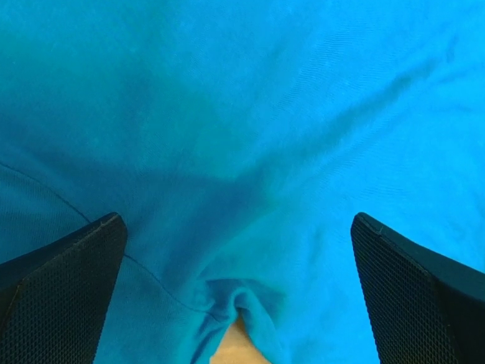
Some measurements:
Check the distance from my fingertips to the cloth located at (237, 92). Roughly is fine. -> 55 millimeters, roughly.
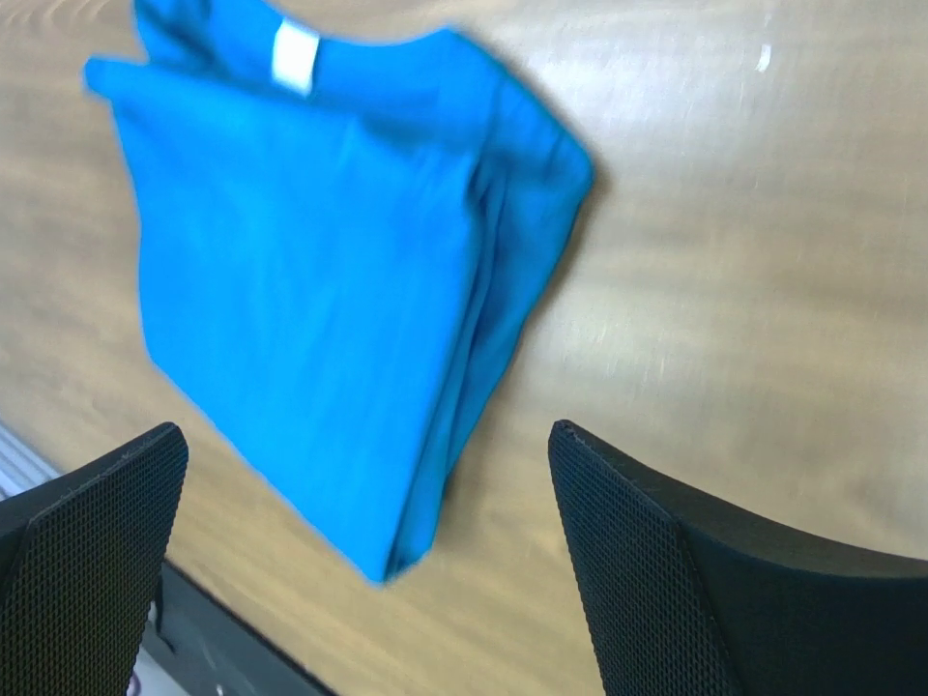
Check the distance from my fingertips to the blue cloth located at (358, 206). Roughly is fine. -> 119 millimeters, roughly.
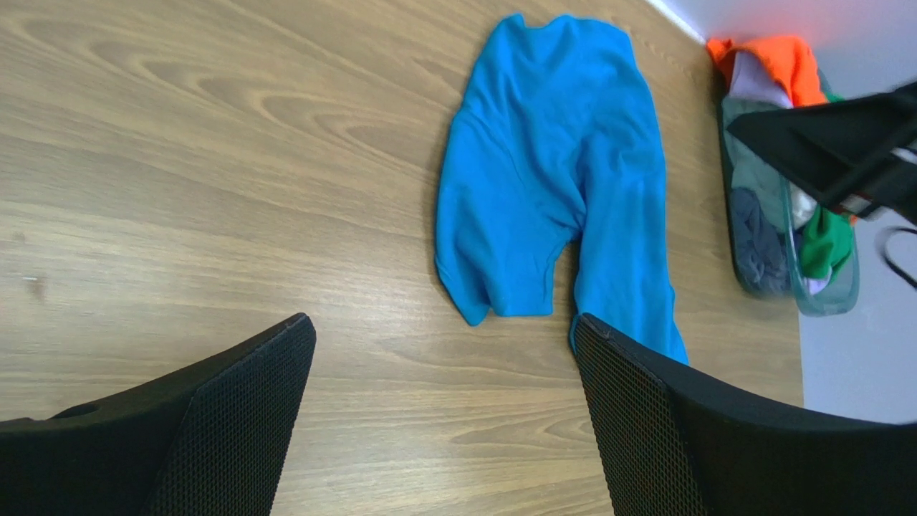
Check the distance from my fingertips to the cloth located at (552, 180). Roughly is fine. -> 293 millimeters, roughly.
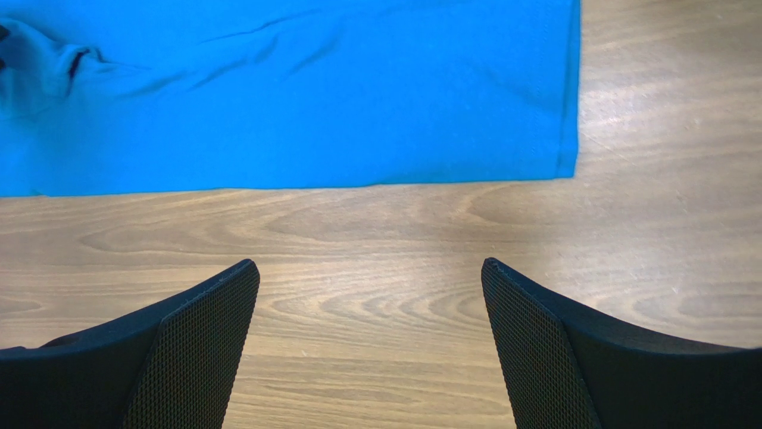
Check the distance from my fingertips to the blue cloth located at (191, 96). Roughly is fine. -> 250 millimeters, roughly.
